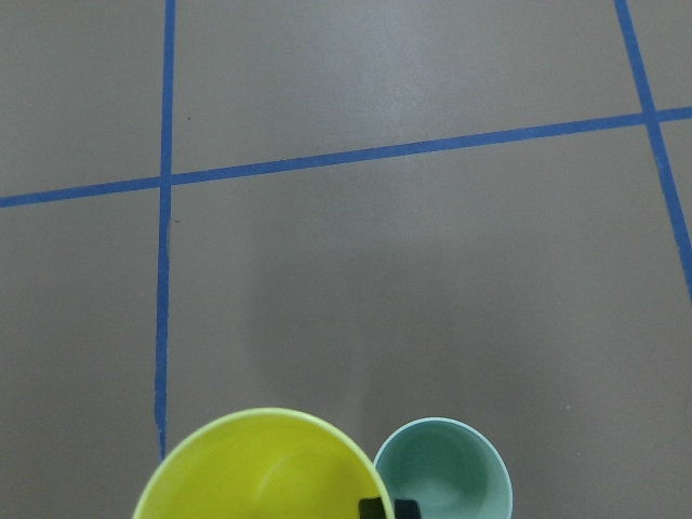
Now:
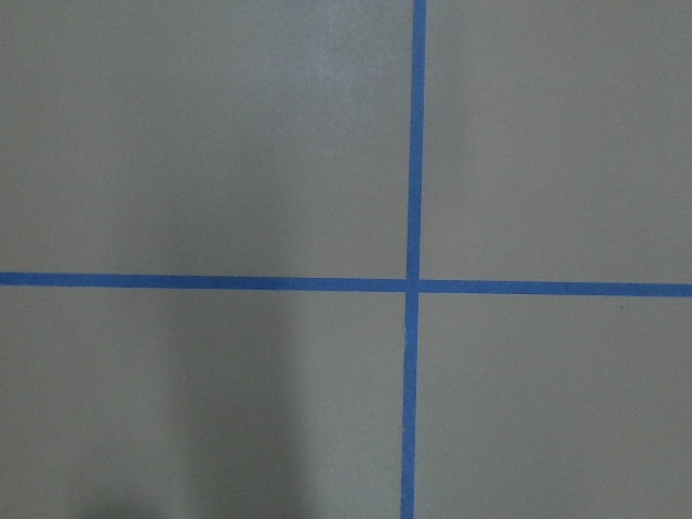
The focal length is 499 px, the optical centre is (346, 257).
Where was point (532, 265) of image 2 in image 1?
out of view
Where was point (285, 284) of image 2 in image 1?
[529, 135]
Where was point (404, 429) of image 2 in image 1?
[680, 248]
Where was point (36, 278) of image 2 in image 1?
[303, 163]
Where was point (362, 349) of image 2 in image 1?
[617, 180]
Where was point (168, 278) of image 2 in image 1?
[419, 146]
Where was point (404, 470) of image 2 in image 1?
[691, 288]
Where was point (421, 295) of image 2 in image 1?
[662, 125]
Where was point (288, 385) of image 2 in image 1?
[551, 222]
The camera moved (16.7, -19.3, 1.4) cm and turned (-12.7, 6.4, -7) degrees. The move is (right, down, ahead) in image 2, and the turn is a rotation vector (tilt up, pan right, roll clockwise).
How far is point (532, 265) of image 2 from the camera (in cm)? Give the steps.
Match in image 1: out of view, so can't triangulate
Depth by eye ≈ 38.0 cm
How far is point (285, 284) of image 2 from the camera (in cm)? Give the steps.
Match in image 1: (529, 135)
Lens distortion: small
Without the rotation = (529, 135) rotated by (12.7, -6.4, 7) degrees = (500, 38)
Parallax in y = 38 − 284 = -246 px
Pixels from centre = 38 − 257 = -219 px
Depth = (focal length × move down − pixels from centre × move ahead) ÷ parallax = (499 × (-19.3) − (-219) × 1.4) ÷ (-246) = (-9630.7 − (-306.6)) ÷ (-246) = -9324.1 ÷ (-246) = 37.9 cm
